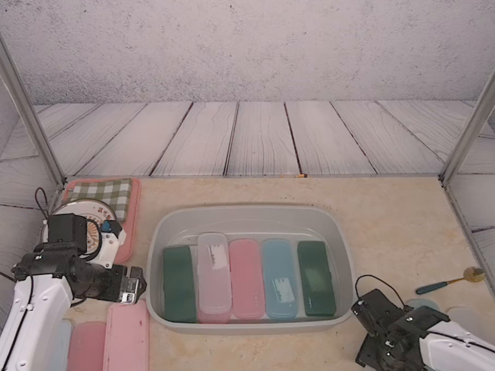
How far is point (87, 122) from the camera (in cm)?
112.7
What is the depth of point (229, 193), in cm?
121.2
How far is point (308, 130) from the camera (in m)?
1.149
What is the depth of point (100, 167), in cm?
124.6
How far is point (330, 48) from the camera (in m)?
0.970
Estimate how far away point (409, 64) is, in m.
0.997
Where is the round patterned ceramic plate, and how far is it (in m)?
(93, 212), 1.121 m
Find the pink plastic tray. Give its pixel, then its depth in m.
(129, 227), 1.110 m
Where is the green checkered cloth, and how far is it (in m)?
(114, 192), 1.185 m
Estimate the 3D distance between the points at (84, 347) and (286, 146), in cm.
74.1
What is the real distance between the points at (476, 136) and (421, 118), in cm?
15.5
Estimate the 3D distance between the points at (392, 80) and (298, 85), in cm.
23.4
